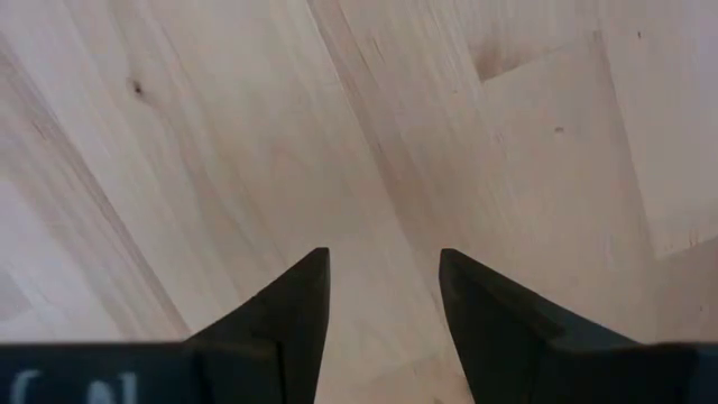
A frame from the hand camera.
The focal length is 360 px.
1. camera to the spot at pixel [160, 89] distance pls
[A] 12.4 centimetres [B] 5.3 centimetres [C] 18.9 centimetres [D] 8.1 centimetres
A
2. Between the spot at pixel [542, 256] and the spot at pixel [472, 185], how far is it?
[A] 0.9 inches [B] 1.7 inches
B
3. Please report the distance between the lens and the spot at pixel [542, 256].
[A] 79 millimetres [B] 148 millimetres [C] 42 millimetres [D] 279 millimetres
B
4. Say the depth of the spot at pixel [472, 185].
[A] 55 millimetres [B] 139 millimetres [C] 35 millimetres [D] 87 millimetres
B
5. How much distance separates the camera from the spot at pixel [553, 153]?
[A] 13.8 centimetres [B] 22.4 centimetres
A
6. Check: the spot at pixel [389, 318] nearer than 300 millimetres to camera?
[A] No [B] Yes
B
